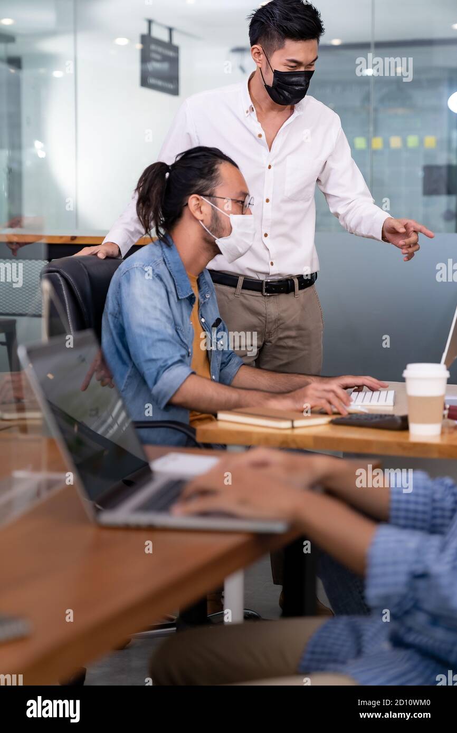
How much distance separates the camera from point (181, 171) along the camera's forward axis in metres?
2.34

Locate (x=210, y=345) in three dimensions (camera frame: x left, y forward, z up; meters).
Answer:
(0.05, 2.37, 0.06)

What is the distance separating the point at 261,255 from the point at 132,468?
163cm

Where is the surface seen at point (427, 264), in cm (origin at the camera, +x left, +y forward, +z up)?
(-96, 418, 49)

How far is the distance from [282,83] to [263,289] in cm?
67

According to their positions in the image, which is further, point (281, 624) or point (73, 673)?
point (281, 624)

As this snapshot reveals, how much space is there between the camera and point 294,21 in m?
2.71

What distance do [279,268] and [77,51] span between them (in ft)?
12.2

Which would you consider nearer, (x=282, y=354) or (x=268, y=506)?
(x=268, y=506)

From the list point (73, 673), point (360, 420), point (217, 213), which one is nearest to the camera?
point (73, 673)

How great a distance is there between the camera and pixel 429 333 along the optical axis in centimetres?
425

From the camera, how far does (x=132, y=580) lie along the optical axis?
3.14ft

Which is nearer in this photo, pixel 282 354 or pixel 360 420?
pixel 360 420

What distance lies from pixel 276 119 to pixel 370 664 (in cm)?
218

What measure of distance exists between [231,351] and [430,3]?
2.99m

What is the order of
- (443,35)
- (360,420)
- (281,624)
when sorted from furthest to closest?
(443,35) → (360,420) → (281,624)

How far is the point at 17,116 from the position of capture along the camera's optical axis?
623 centimetres

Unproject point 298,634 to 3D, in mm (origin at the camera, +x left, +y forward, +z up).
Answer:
(-108, 1335, -412)

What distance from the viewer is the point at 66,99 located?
19.3 feet

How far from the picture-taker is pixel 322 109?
10.0 feet

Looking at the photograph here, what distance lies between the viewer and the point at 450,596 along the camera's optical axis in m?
1.05

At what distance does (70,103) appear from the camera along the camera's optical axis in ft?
19.2

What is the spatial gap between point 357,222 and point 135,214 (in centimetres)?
76
